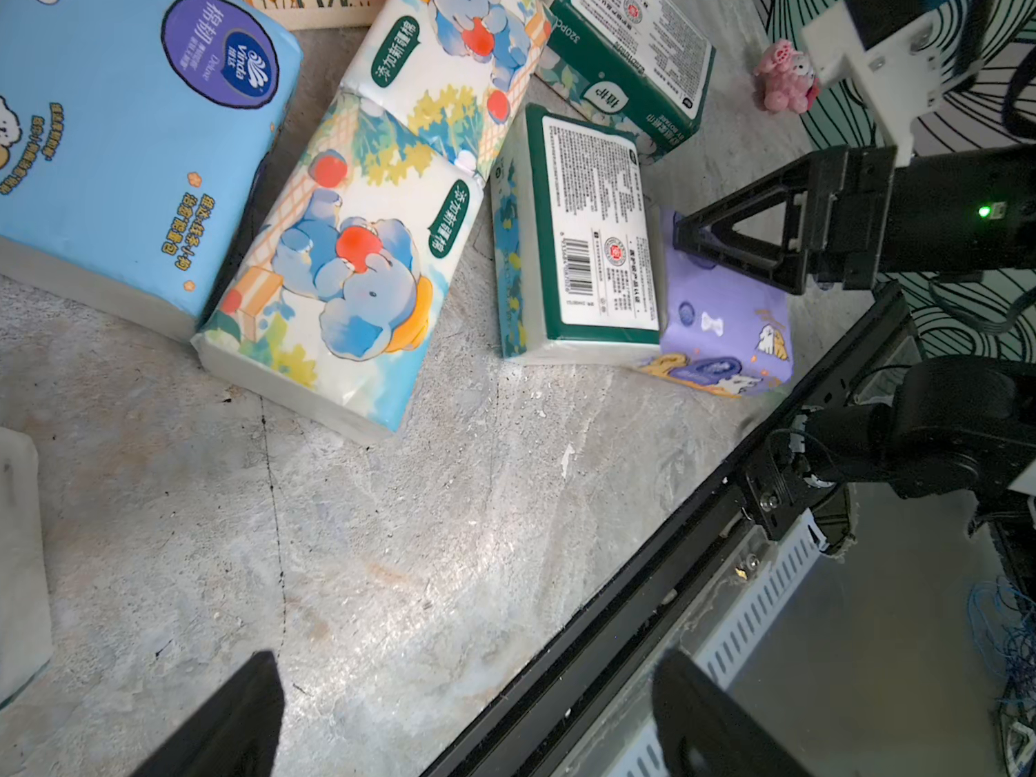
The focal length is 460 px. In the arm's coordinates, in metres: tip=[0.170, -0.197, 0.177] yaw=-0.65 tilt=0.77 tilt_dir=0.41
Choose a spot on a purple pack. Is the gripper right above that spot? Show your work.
Purple pack: pixel (727, 316)
Going straight down, the gripper lands at: (329, 558)
Gap right in the picture ≈ 0.260 m
Gap up in the picture ≈ 0.149 m
Picture right, in the arm's axes = (cos(yaw), sin(yaw)) = (cos(-0.65), sin(-0.65)) = (0.796, -0.605)
Picture up, in the arm's axes = (-sin(yaw), cos(yaw)) = (0.605, 0.796)
Move = gap right · picture right + gap up · picture up = 0.260 · (0.796, -0.605) + 0.149 · (0.605, 0.796) = (0.297, -0.039) m
Goal = tip + move = (0.170, -0.197) + (0.297, -0.039) = (0.467, -0.236) m
Length of the move = √(0.297² + (-0.039)²) = 0.300 m
Lined up (within 0.02 m)? 0.300 ≥ 0.02, so no
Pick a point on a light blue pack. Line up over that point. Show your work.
Light blue pack: pixel (74, 163)
Going straight down, the gripper lands at: (329, 558)
Gap right in the picture ≈ -0.111 m
Gap up in the picture ≈ 0.148 m
Picture right, in the arm's axes = (cos(yaw), sin(yaw)) = (cos(-0.65), sin(-0.65)) = (0.796, -0.605)
Picture up, in the arm's axes = (-sin(yaw), cos(yaw)) = (0.605, 0.796)
Move = gap right · picture right + gap up · picture up = -0.111 · (0.796, -0.605) + 0.148 · (0.605, 0.796) = (0.001, 0.185) m
Goal = tip + move = (0.170, -0.197) + (0.001, 0.185) = (0.171, -0.012) m
Length of the move = √(0.001² + 0.185²) = 0.185 m
Already lined up (within 0.02 m)? 0.185 ≥ 0.02, so no
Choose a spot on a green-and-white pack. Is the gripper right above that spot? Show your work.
Green-and-white pack: pixel (625, 60)
Going straight down, the gripper lands at: (329, 558)
Gap right in the picture ≈ 0.178 m
Gap up in the picture ≈ 0.313 m
Picture right, in the arm's axes = (cos(yaw), sin(yaw)) = (cos(-0.65), sin(-0.65)) = (0.796, -0.605)
Picture up, in the arm's axes = (-sin(yaw), cos(yaw)) = (0.605, 0.796)
Move = gap right · picture right + gap up · picture up = 0.178 · (0.796, -0.605) + 0.313 · (0.605, 0.796) = (0.331, 0.141) m
Goal = tip + move = (0.170, -0.197) + (0.331, 0.141) = (0.501, -0.056) m
Length of the move = √(0.331² + 0.141²) = 0.360 m
Lined up (within 0.02 m)? 0.360 ≥ 0.02, so no
